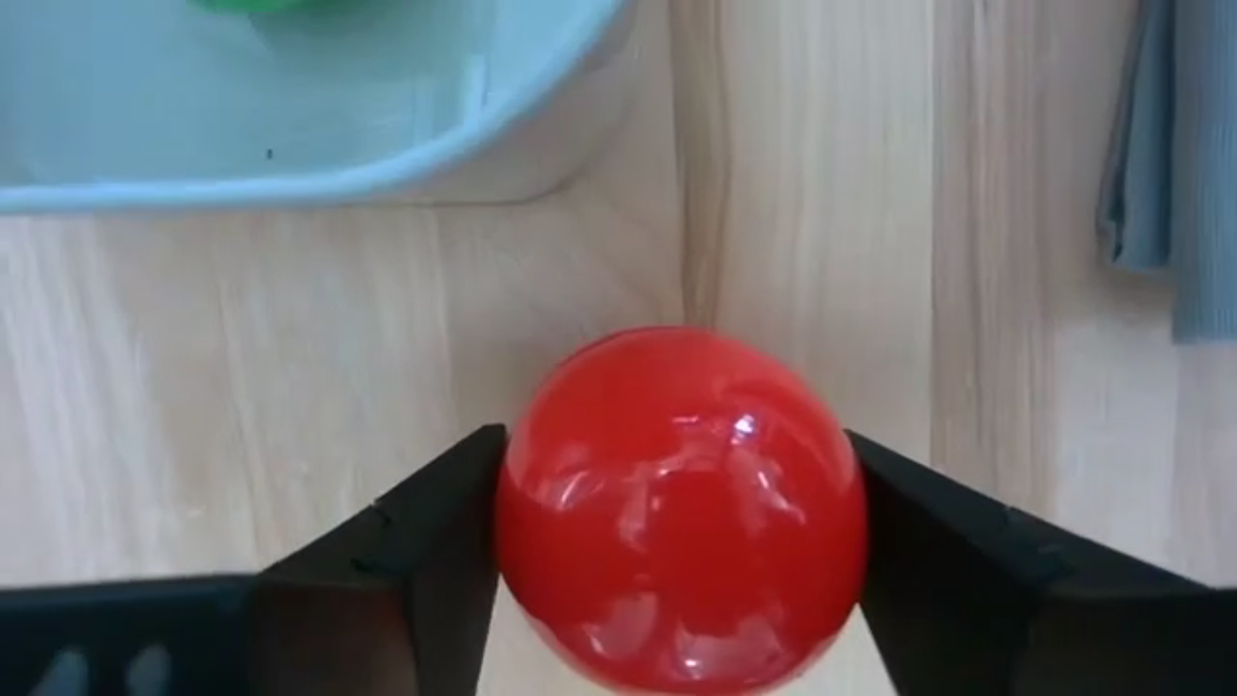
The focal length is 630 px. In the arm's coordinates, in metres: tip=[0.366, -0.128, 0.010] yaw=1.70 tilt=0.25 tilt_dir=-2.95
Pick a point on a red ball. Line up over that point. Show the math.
Red ball: pixel (675, 507)
Going straight down, the gripper lands at: (681, 463)
Error right in the picture ≈ -0.004 m
Error up in the picture ≈ 0.003 m
Picture right, in the arm's axes = (cos(yaw), sin(yaw)) = (cos(1.70), sin(1.70)) = (-0.129, 0.992)
Picture up, in the arm's axes = (-sin(yaw), cos(yaw)) = (-0.992, -0.129)
Move = error right · picture right + error up · picture up = -0.004 · (-0.129, 0.992) + 0.003 · (-0.992, -0.129) = (-0.002, -0.004) m
Goal = tip + move = (0.366, -0.128) + (-0.002, -0.004) = (0.364, -0.132) m
Distance to move = √((-0.002)² + (-0.004)²) = 0.004 m
Lined up to begin with (within 0.02 m)? 0.004 < 0.02, so yes
